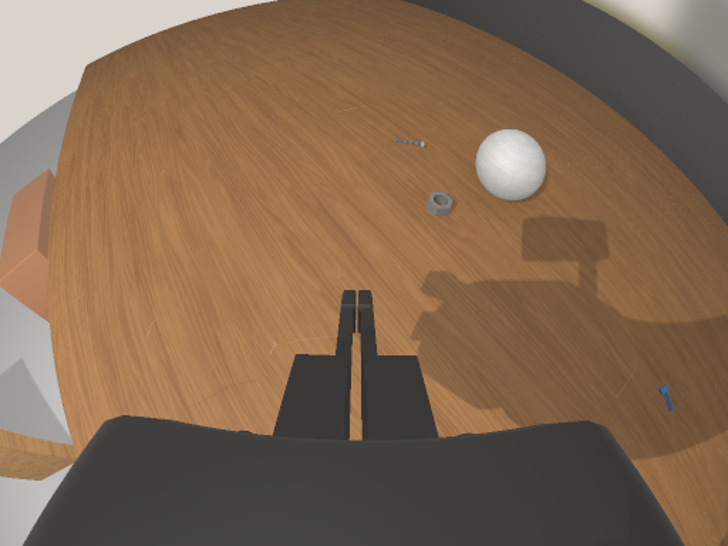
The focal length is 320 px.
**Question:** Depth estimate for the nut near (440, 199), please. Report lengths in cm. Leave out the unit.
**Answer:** 26.4

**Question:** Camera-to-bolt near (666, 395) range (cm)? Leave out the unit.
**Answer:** 17.6

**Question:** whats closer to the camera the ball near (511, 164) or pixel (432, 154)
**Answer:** ball near (511, 164)

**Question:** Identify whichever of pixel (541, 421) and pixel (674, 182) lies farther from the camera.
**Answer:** pixel (674, 182)

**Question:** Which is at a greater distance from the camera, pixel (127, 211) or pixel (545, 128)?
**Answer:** pixel (545, 128)

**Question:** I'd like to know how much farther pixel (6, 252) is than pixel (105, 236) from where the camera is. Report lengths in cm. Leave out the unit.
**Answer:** 40.6

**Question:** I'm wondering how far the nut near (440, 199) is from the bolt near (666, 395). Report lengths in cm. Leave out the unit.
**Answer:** 28.2

